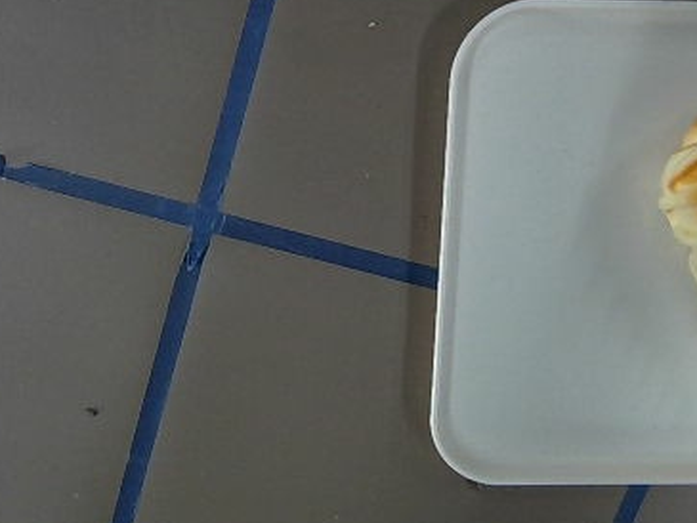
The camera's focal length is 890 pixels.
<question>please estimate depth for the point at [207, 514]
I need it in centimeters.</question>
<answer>42</answer>
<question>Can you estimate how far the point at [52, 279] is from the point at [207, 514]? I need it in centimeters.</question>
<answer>13</answer>
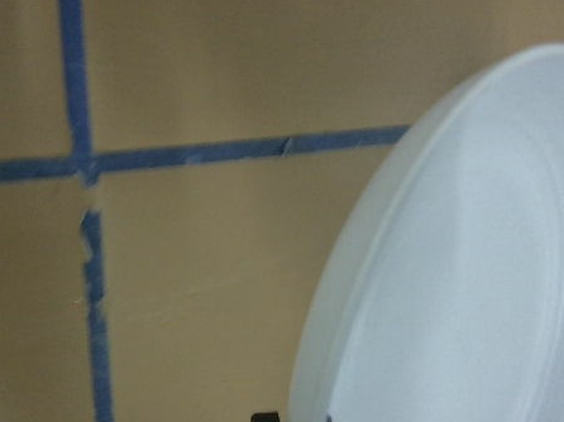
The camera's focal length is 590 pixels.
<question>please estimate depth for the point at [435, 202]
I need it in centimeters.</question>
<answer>19</answer>
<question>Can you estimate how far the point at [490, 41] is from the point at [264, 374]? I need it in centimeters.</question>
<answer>21</answer>
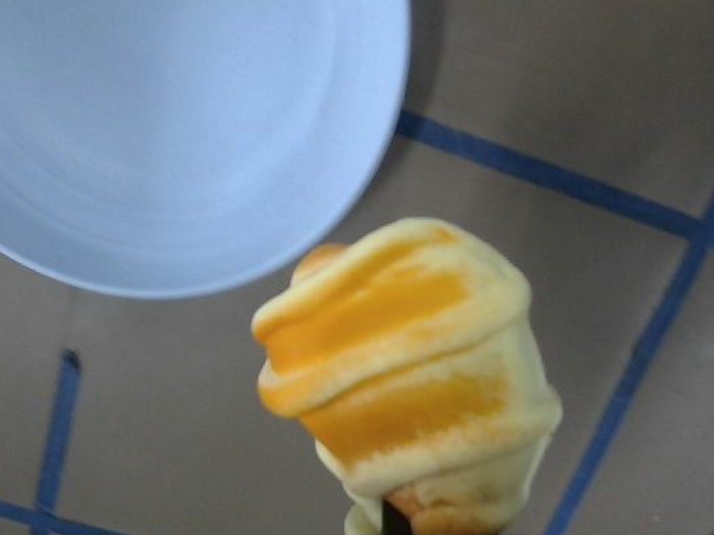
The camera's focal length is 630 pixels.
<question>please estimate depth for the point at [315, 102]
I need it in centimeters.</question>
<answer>24</answer>
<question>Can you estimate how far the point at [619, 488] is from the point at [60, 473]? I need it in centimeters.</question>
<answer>27</answer>
